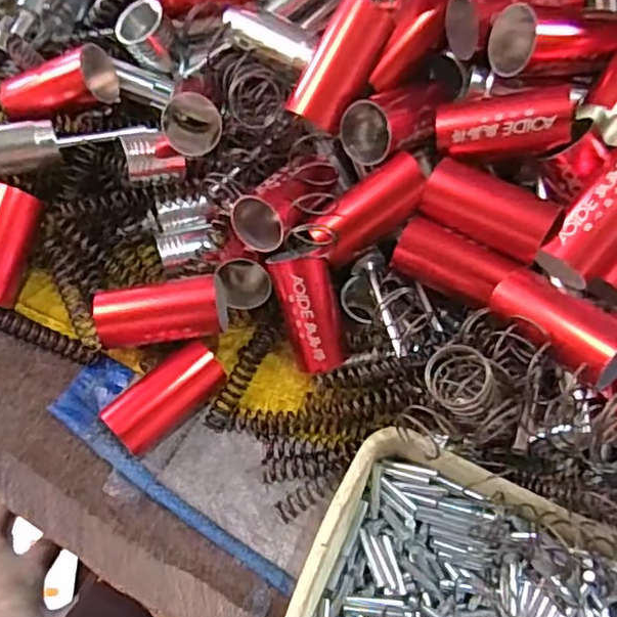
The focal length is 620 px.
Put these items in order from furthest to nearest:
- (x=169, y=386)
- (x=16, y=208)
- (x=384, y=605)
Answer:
(x=16, y=208) → (x=169, y=386) → (x=384, y=605)

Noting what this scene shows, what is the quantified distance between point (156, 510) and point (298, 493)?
7.2 centimetres

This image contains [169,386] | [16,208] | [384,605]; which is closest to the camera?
[384,605]

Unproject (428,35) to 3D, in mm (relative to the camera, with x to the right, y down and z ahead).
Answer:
(62, -141, 350)

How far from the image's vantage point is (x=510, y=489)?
0.932ft

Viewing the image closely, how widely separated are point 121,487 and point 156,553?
1.47 inches

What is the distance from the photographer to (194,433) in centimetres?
32.1

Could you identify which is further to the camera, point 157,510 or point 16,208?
point 16,208

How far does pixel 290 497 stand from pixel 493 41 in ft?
0.802

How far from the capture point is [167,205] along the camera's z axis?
1.175 feet

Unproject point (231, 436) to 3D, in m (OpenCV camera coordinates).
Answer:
(-0.041, 0.069, 0.322)

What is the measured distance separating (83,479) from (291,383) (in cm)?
12.0

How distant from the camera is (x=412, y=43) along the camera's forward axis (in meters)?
0.350

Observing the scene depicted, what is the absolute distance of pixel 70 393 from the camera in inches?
12.63

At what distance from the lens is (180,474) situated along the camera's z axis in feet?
1.013

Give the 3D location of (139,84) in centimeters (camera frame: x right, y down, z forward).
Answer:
(-10.0, -12.9, 38.0)

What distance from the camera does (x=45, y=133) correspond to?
33.8cm

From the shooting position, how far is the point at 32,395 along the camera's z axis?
0.323 metres

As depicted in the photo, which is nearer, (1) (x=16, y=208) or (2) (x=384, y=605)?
(2) (x=384, y=605)

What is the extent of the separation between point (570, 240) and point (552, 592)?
0.536ft

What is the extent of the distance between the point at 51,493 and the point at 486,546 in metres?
0.216

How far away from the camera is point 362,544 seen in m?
0.285

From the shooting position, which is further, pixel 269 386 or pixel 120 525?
pixel 269 386
